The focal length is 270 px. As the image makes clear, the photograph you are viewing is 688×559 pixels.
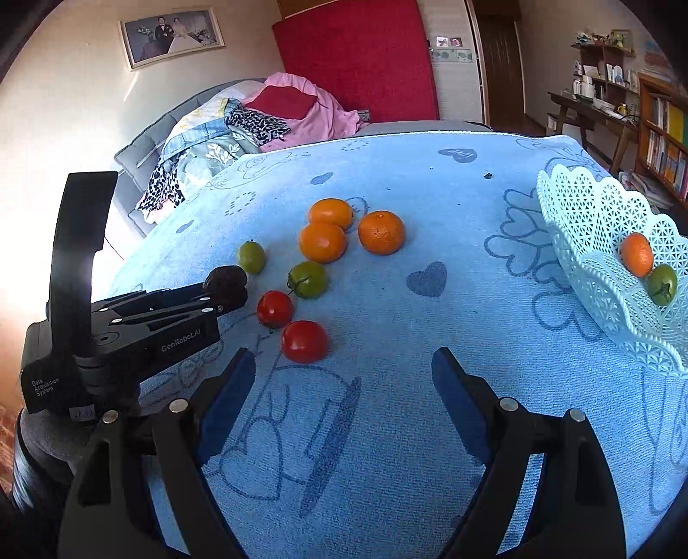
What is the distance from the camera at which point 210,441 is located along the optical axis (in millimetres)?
66

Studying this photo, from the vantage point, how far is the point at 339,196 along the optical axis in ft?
1.042

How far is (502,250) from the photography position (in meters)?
0.192

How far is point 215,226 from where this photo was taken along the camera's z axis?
341 millimetres

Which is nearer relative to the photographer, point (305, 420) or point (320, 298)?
point (305, 420)

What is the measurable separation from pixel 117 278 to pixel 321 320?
38.6cm

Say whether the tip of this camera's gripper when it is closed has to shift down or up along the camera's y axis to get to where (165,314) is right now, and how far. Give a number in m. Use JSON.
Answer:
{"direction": "up", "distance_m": 0.018}

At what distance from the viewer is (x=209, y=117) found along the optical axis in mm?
1110

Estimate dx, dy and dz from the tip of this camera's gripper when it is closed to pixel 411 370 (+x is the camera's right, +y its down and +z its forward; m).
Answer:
(0.041, 0.016, 0.018)

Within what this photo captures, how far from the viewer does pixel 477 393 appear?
0.076m

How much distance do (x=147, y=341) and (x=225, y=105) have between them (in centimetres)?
171.0

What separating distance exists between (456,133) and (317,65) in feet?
10.062

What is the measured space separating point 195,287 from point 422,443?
20.3 centimetres

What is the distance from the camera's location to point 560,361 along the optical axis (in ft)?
0.377

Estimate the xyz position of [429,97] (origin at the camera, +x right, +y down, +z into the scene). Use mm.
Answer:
(967, -2013, 2262)

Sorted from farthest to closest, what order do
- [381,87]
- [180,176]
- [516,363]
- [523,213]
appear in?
[381,87] → [180,176] → [523,213] → [516,363]

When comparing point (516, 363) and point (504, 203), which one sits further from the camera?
point (504, 203)

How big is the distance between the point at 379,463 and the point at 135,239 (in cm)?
189.6

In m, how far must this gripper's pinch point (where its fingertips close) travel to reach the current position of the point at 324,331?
0.038

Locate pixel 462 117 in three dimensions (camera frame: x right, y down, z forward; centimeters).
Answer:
(147.4, -199.5, 251.0)

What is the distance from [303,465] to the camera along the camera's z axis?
12.0cm

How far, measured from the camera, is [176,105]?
1445 mm

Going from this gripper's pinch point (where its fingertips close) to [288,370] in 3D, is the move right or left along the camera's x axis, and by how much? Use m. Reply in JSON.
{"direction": "left", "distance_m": 0.036}

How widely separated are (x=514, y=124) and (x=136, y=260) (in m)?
4.549

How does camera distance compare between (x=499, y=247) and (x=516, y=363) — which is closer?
(x=516, y=363)

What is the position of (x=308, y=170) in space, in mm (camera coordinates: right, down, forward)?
(-53, -183, 404)

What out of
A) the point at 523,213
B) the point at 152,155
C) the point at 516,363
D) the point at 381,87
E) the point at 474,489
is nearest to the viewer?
the point at 474,489
